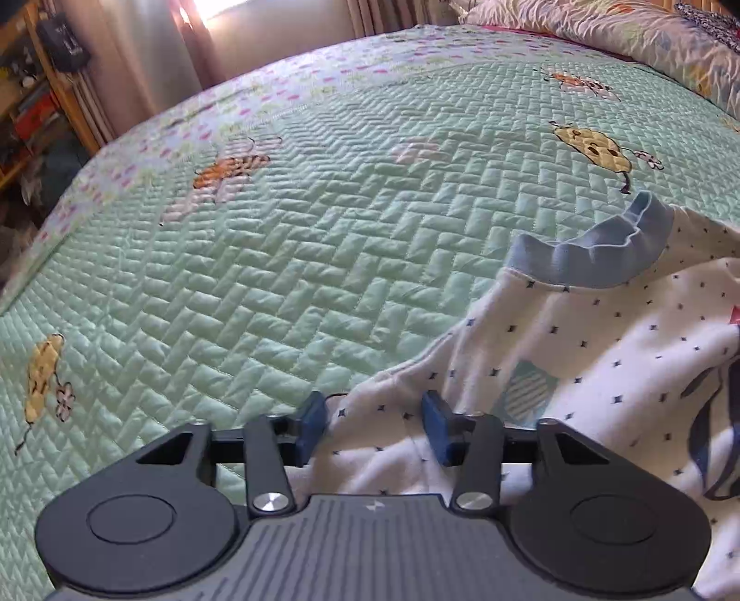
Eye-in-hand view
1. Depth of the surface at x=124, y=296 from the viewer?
24.8 cm, roughly.
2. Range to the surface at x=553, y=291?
Looks like 15.1 cm.
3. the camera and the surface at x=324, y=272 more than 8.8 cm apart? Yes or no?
yes
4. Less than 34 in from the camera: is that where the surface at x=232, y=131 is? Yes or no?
yes
